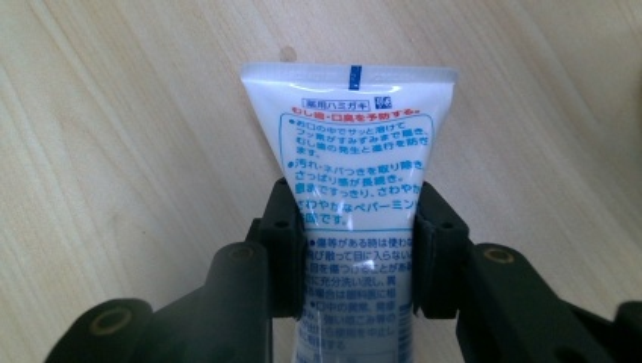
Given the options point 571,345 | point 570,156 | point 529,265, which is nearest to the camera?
point 571,345

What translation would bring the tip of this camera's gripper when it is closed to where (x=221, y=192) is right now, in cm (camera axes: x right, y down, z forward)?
(-4.3, -0.2, 0.2)

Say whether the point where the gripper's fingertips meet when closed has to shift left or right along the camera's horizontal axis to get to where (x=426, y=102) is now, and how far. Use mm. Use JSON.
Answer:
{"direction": "right", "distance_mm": 17}

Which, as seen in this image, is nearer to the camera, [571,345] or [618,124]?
[571,345]

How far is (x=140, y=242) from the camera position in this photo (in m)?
0.114

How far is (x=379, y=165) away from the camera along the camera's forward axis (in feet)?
0.265

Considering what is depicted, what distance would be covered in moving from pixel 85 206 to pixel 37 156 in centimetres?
2.5

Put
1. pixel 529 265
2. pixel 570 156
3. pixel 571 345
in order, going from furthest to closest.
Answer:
pixel 570 156 > pixel 529 265 > pixel 571 345

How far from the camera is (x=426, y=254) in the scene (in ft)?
0.251

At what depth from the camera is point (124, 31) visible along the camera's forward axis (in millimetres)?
116

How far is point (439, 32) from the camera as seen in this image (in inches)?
4.58

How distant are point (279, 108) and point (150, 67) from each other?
0.063 m

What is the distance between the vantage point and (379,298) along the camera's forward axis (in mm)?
80

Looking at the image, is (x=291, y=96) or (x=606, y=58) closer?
(x=291, y=96)

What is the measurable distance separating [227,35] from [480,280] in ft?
0.358

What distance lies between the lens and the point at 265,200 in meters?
0.114

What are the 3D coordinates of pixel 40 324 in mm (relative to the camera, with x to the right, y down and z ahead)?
(-98, 50, 114)

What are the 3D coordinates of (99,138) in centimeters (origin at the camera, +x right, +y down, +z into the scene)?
(-7.8, -1.5, 11.5)

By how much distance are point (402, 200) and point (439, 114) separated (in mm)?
24

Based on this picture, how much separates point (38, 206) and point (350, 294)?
0.113 m

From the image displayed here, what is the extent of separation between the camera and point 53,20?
0.382ft

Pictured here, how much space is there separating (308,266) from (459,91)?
3.22 inches

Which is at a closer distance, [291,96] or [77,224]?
[291,96]

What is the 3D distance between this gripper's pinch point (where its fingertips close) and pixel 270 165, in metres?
0.029

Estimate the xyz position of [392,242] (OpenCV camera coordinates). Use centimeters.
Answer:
(1.8, 1.5, 8.0)

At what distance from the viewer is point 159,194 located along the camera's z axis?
0.375 ft

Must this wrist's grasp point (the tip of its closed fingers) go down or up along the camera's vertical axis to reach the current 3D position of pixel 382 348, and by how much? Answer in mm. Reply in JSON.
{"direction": "down", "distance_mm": 34}
